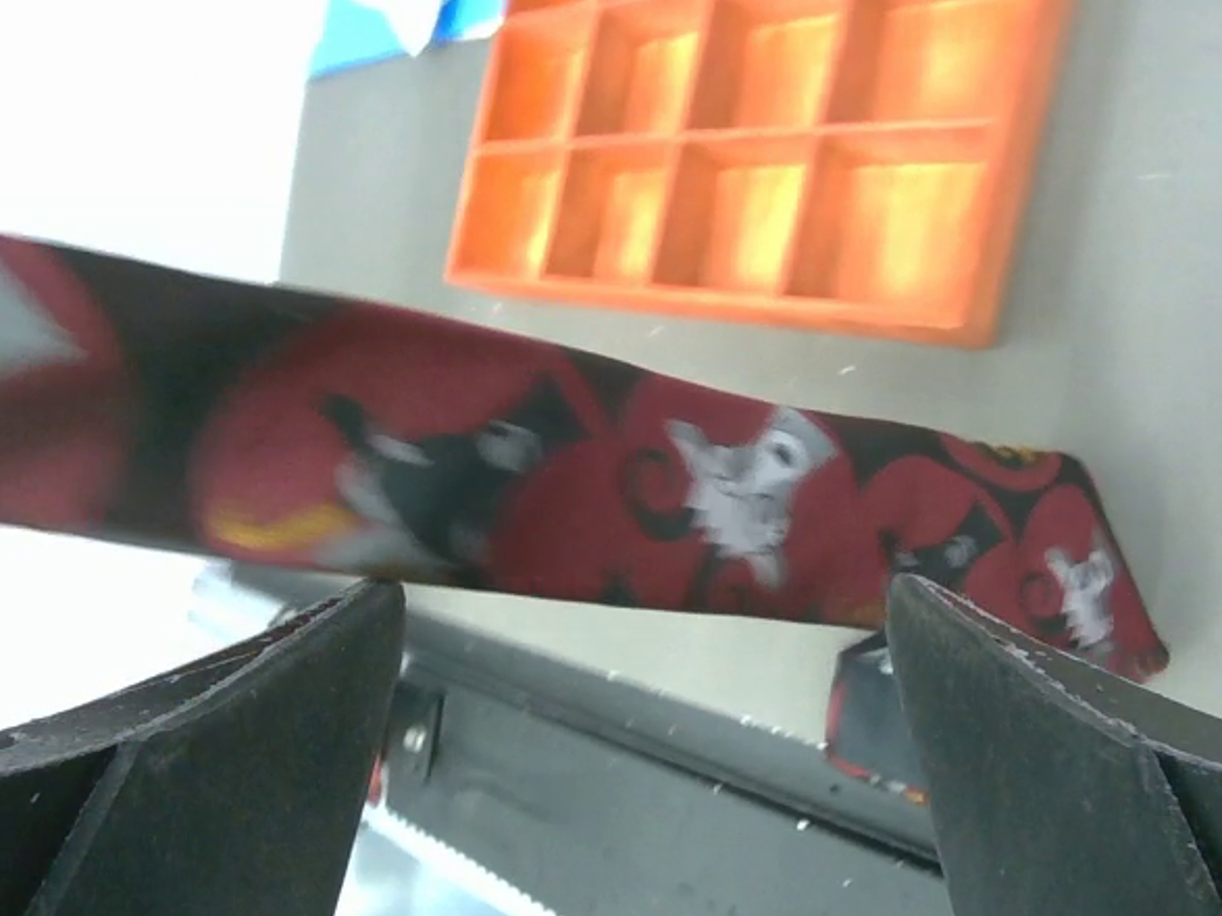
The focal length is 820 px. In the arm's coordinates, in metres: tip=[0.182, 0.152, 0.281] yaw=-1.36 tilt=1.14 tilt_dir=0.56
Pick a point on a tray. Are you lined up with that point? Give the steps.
Tray: pixel (800, 153)
Spot straight below the gripper: (798, 597)
Error right in the image ≈ -0.082 m
Error up in the image ≈ 0.230 m
Image right, in the arm's axes = (cos(yaw), sin(yaw)) = (cos(-1.36), sin(-1.36)) = (0.209, -0.978)
Image up, in the arm's axes = (-sin(yaw), cos(yaw)) = (0.978, 0.209)
Move = error right × image right + error up × image up = -0.082 × (0.209, -0.978) + 0.230 × (0.978, 0.209) = (0.208, 0.128) m
New position = tip + move = (0.182, 0.152) + (0.208, 0.128) = (0.390, 0.280) m
Length of the move = √(0.208² + 0.128²) = 0.244 m
Lined up (within 0.02 m)? 0.244 ≥ 0.02, so no
